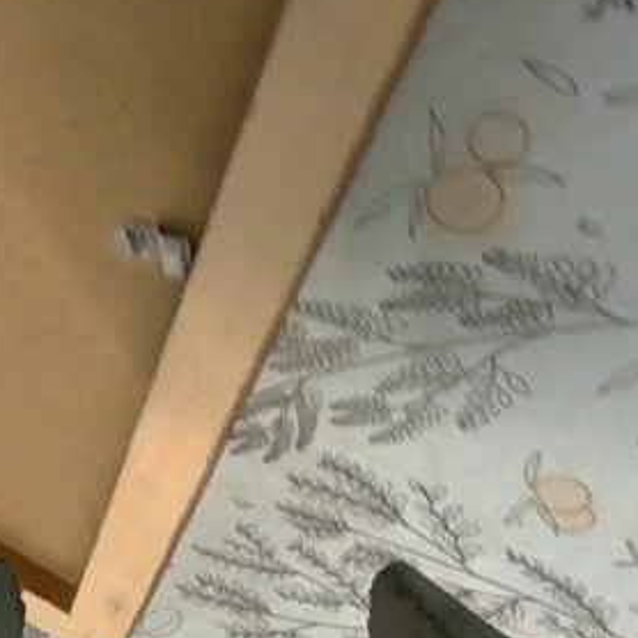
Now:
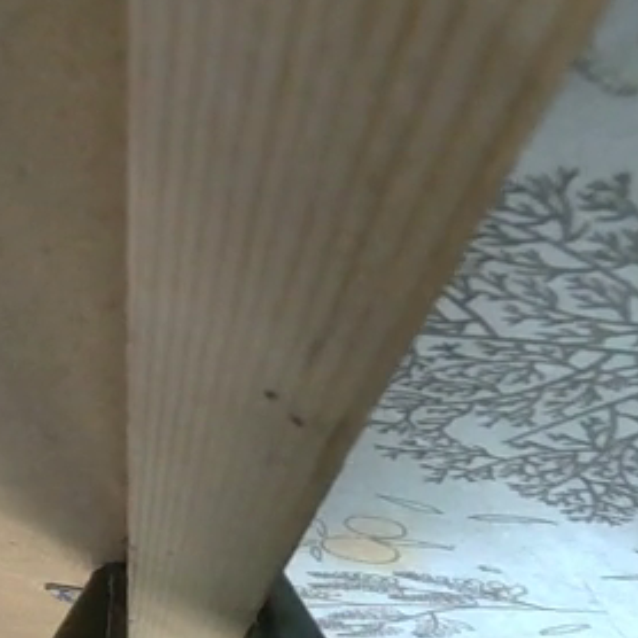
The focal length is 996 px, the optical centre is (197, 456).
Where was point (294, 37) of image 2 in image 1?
out of view
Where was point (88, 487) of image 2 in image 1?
[255, 0]
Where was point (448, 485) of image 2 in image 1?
[604, 23]
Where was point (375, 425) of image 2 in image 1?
out of view
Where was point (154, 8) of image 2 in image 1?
out of view
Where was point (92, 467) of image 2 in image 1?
out of view
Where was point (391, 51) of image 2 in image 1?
out of view
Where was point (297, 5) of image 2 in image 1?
out of view
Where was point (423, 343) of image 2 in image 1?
out of view
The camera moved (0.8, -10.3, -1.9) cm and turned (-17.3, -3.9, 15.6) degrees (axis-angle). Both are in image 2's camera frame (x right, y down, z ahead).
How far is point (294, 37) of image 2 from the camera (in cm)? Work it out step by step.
Match in image 1: out of view, so can't triangulate
Depth by eye ≈ 5.0 cm
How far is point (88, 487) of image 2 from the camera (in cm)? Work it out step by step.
Match in image 1: (255, 0)
Lens distortion: small
Corrected for the turn = (255, 0) rotated by (17.3, 3.9, -15.6) degrees = (143, -444)
Disparity in y = -444 - 487 = -931 px
Pixels from centre = -444 - 456 = -900 px
Depth = (focal length · move down - pixels from centre · move ahead) / disparity = (996 · (-10.3) - (-900) · (-1.9)) / (-931) = (-10258.8 - 1710) / (-931) = -11968.8 / (-931) = 12.9 cm
